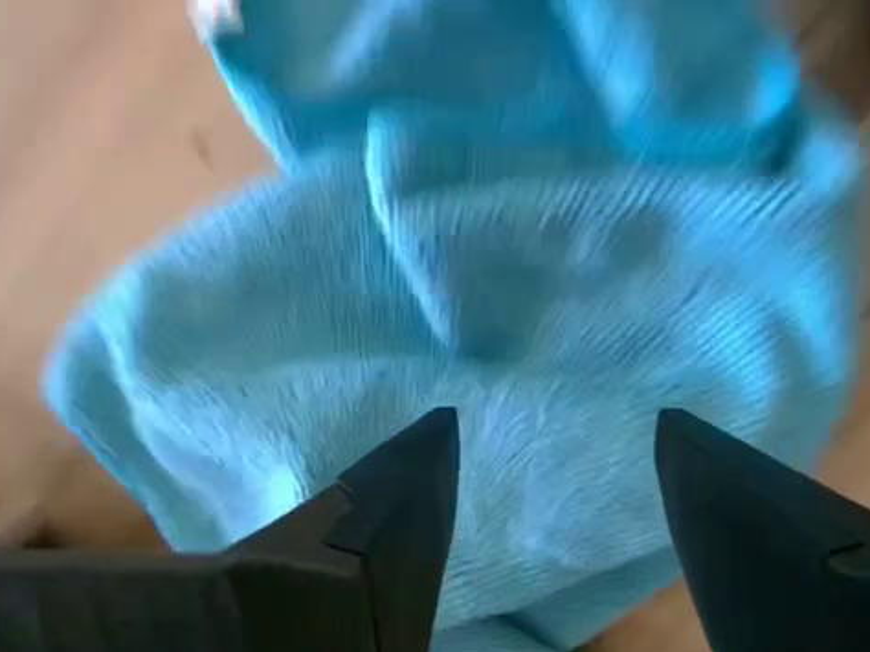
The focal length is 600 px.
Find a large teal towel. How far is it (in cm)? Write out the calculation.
Location: (540, 248)
Edge pixels: (68, 330), (856, 330)
Size in the image = 856 - 68 = 788 px
True size ~ 18.3 cm
Distance = focal length * true size / size in the image = 600 * 18.3 / 788 = 13.9 cm
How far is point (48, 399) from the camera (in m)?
0.167
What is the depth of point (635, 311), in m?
0.135
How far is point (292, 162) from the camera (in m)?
0.139
